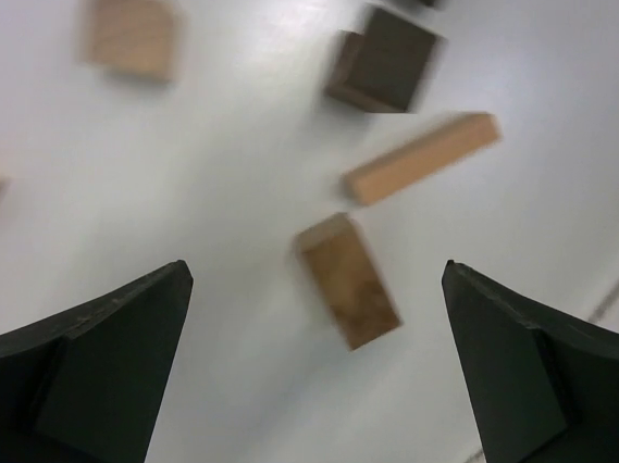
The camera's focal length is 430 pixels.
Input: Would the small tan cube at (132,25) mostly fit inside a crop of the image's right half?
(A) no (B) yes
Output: A
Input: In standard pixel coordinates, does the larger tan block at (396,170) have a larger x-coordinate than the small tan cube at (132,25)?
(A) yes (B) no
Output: A
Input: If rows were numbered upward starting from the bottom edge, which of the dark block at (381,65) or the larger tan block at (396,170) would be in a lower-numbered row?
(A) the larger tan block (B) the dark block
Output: A
